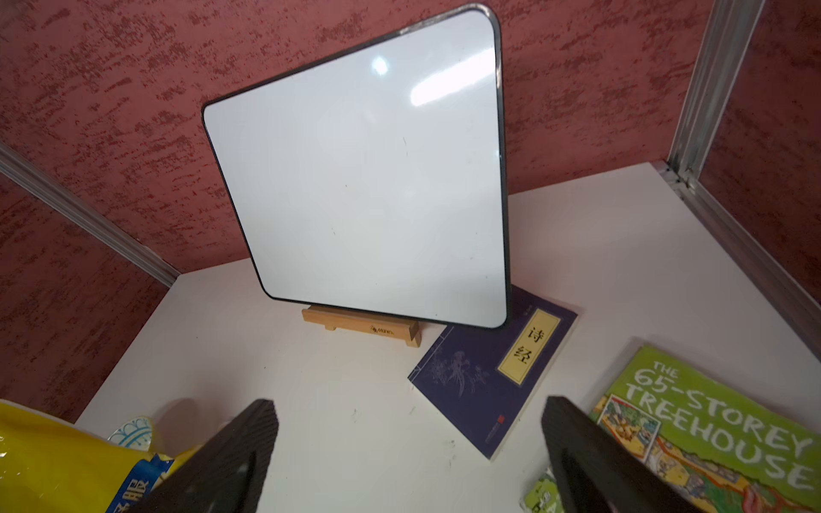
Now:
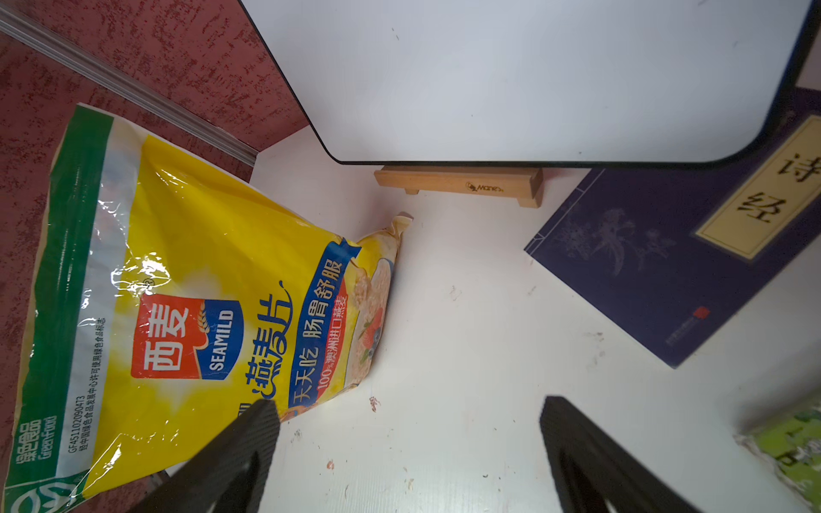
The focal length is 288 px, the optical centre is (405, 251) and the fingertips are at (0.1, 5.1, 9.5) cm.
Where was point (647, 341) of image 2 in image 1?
[475, 442]
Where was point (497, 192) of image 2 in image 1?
[390, 334]
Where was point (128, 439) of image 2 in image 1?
out of view
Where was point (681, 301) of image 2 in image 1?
[492, 412]
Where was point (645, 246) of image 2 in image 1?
[475, 376]
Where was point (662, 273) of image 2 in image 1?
[483, 394]
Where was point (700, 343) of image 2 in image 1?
[501, 439]
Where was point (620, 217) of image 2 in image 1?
[462, 357]
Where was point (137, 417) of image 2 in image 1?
out of view
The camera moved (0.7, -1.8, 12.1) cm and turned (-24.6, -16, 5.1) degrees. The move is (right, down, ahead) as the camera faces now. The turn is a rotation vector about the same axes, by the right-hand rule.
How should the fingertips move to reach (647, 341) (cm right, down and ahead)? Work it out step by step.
Same point in image 1: (475, 442)
Lens distortion: small
Corrected for the turn = (475, 442) rotated by (24.6, 16, -5.1) degrees = (561, 297)
Parallax in x = 561 - 647 = -86 px
Pixels from centre = 561 - 405 = 156 px
Depth = (focal length * move right - pixels from centre * move ahead) / parallax = (288 * 0.7 - 156 * 12.1) / (-86) = (201.6 - 1887.6) / (-86) = -1686 / (-86) = 19.6 cm
Right of the camera ≈ 16.5 cm
Down from the camera ≈ 5.8 cm
From the fingertips = (right, down, depth) - fingertips = (16.5, 5.8, 19.6) - (0.1, 5.1, 9.5) = (16.4, 0.7, 10.1) cm
Between the fingers? no
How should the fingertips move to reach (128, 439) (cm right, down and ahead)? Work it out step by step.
Same point in image 1: out of view, so can't triangulate
Depth by eye ≈ 20.2 cm
Right of the camera ≈ -19.5 cm
Down from the camera ≈ 12.4 cm
From the fingertips = (right, down, depth) - fingertips = (-19.5, 12.4, 20.2) - (0.1, 5.1, 9.5) = (-19.6, 7.3, 10.7) cm
Between the fingers? no
